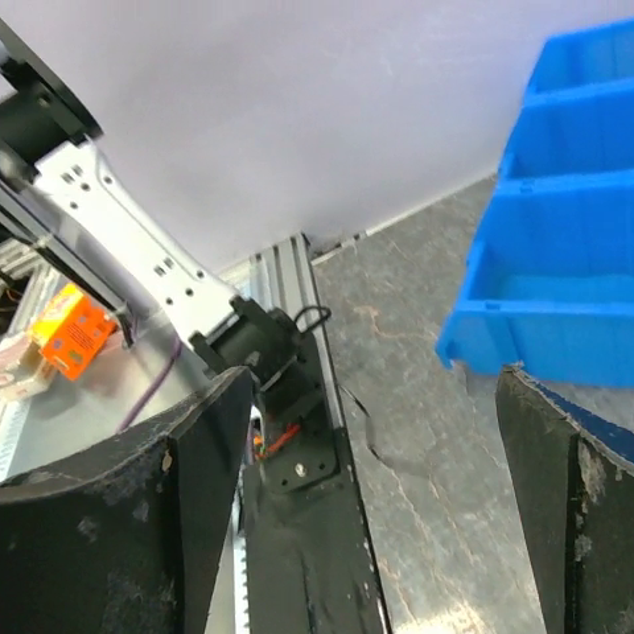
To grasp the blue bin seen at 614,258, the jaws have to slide right.
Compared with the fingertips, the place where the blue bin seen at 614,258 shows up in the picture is higher.
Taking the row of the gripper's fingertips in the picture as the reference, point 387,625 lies below it.
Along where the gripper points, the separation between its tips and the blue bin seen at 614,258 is 26.9 cm.
